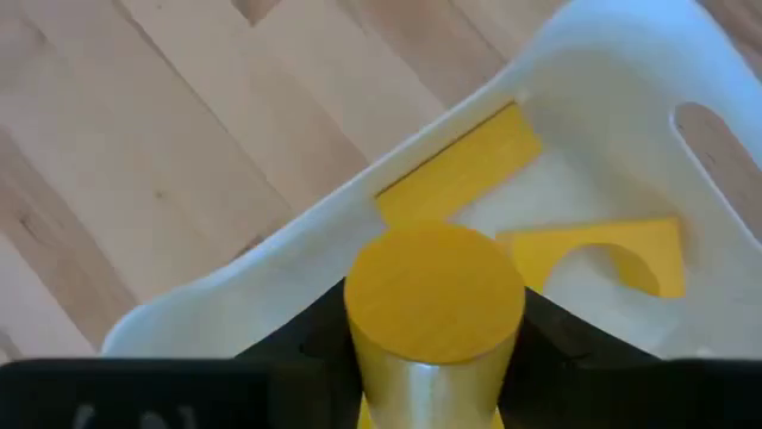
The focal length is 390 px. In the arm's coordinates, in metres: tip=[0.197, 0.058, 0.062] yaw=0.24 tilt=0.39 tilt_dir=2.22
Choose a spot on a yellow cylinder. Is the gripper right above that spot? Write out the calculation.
Yellow cylinder: pixel (435, 285)
Where the gripper would land: (422, 282)
Error right in the image ≈ 0.005 m
Error up in the image ≈ 0.007 m
Image right, in the arm's axes = (cos(yaw), sin(yaw)) = (cos(0.24), sin(0.24)) = (0.971, 0.238)
Image up, in the arm's axes = (-sin(yaw), cos(yaw)) = (-0.238, 0.971)
Move = error right × image right + error up × image up = 0.005 × (0.971, 0.238) + 0.007 × (-0.238, 0.971) = (0.003, 0.008) m
New position = tip + move = (0.197, 0.058) + (0.003, 0.008) = (0.200, 0.066) m
Distance to move = √(0.003² + 0.008²) = 0.009 m
Lined up (within 0.02 m)? 0.009 < 0.02, so yes
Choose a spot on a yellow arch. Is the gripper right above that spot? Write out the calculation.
Yellow arch: pixel (641, 242)
Where the gripper would land: (422, 282)
Error right in the image ≈ 0.085 m
Error up in the image ≈ 0.008 m
Image right, in the arm's axes = (cos(yaw), sin(yaw)) = (cos(0.24), sin(0.24)) = (0.971, 0.238)
Image up, in the arm's axes = (-sin(yaw), cos(yaw)) = (-0.238, 0.971)
Move = error right × image right + error up × image up = 0.085 × (0.971, 0.238) + 0.008 × (-0.238, 0.971) = (0.081, 0.028) m
New position = tip + move = (0.197, 0.058) + (0.081, 0.028) = (0.278, 0.086) m
Distance to move = √(0.081² + 0.028²) = 0.086 m
Lined up (within 0.02 m)? 0.086 ≥ 0.02, so no
